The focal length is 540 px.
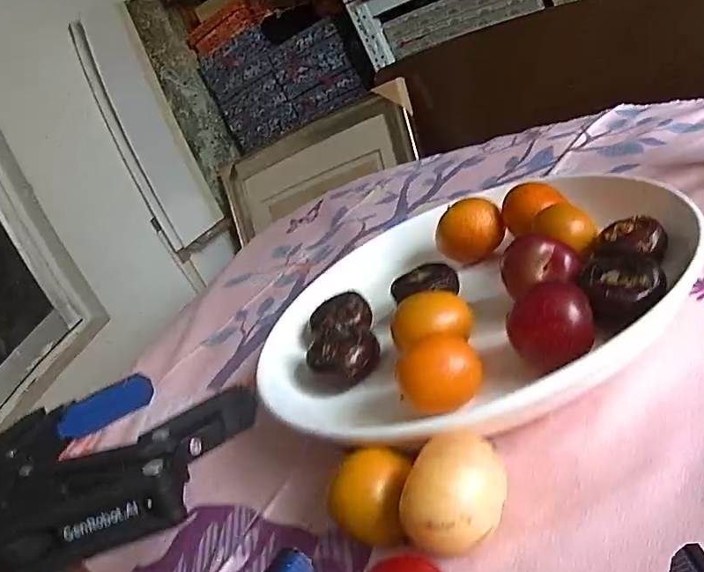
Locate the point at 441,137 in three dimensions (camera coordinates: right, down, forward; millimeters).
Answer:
(200, -367, 1284)

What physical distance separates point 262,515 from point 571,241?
8.48 inches

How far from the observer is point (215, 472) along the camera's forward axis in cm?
31.3

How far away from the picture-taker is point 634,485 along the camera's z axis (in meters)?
0.160

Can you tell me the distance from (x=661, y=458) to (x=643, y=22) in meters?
1.087

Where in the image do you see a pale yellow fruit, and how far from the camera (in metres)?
(453, 493), 0.163 metres

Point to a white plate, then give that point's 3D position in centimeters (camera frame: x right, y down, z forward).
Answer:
[676, 224], at (16.7, -4.0, 25.1)

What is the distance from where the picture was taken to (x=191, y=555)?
256 millimetres

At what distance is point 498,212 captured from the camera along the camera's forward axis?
0.342 meters

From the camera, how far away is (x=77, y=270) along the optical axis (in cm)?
134.9

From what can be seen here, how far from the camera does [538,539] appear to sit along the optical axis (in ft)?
0.532

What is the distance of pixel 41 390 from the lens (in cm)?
121.2

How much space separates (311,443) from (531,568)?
5.98 inches

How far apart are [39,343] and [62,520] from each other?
1.409 m

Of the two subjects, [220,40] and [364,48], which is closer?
[364,48]

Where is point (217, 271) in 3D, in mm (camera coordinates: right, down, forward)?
(-425, -60, 1679)

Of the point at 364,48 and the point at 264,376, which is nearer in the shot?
the point at 264,376

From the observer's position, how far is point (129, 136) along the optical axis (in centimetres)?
147.4

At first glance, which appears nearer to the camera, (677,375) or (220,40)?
(677,375)
